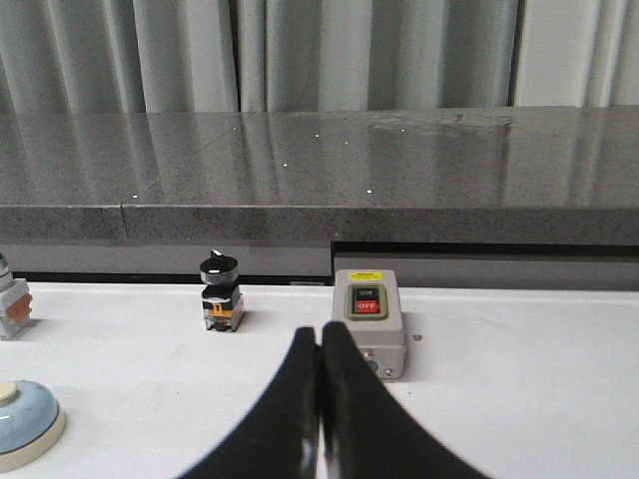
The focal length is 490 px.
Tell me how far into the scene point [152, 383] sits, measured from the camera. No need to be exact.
Roughly 41 cm

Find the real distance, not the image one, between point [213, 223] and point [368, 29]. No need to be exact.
Roughly 69 cm

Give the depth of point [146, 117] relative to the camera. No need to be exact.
Roughly 104 cm

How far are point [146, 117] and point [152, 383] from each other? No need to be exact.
Roughly 77 cm

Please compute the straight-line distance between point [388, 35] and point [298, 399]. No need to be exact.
Roughly 110 cm

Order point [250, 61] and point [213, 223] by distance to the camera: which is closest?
Point [213, 223]

